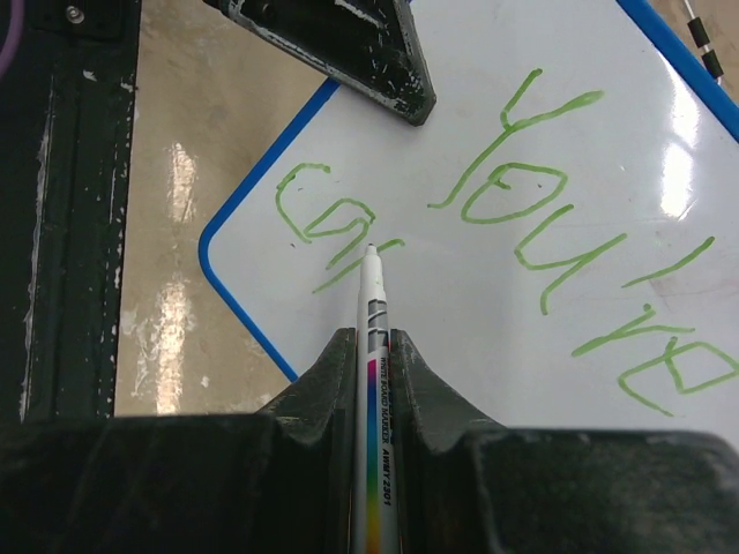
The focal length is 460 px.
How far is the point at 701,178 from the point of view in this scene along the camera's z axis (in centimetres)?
15.2

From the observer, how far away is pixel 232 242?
0.221 meters

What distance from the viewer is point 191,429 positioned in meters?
0.034

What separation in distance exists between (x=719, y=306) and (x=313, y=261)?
0.524ft

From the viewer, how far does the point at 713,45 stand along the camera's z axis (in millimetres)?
421

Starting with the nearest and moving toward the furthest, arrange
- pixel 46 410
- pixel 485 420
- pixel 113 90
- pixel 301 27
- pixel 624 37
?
pixel 485 420 → pixel 624 37 → pixel 301 27 → pixel 46 410 → pixel 113 90

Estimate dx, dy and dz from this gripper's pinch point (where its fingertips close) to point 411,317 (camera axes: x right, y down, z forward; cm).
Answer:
(1.6, -0.3, 4.8)

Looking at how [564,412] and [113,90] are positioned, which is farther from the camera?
[113,90]

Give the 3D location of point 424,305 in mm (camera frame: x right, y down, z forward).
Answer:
(20, 9, 195)

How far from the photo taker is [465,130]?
0.174 m

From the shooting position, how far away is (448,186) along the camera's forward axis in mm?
181

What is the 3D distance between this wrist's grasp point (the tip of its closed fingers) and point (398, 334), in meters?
0.017

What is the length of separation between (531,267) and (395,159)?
70 millimetres

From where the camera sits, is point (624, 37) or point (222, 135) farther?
point (222, 135)

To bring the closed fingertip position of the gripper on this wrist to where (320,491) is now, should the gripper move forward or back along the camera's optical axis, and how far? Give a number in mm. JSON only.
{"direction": "back", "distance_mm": 98}

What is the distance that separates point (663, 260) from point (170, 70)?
0.423m

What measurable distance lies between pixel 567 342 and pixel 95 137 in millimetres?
406

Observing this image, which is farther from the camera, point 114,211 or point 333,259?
point 114,211

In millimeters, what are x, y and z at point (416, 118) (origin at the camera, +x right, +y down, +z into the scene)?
(14, -63, 173)

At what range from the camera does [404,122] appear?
0.181 metres

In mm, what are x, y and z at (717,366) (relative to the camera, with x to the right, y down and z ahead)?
(123, 30, 162)

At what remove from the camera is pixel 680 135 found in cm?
15.1

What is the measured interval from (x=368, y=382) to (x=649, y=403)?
124 millimetres

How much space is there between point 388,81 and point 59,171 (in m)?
0.339

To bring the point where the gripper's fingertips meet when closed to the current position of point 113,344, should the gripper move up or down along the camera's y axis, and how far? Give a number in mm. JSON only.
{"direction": "down", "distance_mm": 32}

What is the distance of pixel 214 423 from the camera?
0.115ft

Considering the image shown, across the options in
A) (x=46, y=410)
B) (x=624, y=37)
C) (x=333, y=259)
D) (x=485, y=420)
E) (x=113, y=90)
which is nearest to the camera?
(x=485, y=420)
